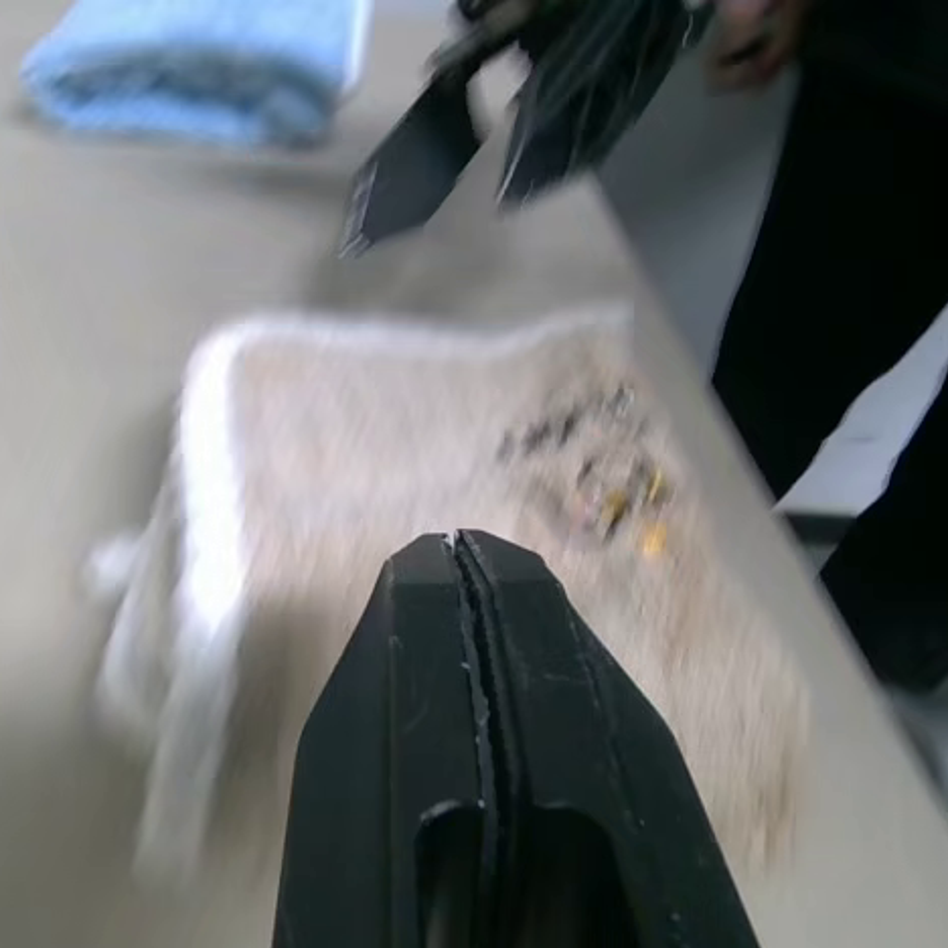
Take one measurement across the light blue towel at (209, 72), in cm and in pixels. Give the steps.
Real span ≈ 15.8 cm
Endpoints: (21, 72), (357, 72)
Span in the image = 357 - 21 = 336 px
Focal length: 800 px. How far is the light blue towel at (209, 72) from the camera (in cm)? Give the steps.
Distance from the camera = focal length * real span / span in the image = 800 * 15.8 / 336 = 37.6 cm
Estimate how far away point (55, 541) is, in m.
0.195
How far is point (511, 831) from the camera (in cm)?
5.9
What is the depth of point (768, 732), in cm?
16.2
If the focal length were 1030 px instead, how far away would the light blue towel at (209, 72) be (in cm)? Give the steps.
Distance from the camera = focal length * real span / span in the image = 1030 * 15.8 / 336 = 48.4 cm
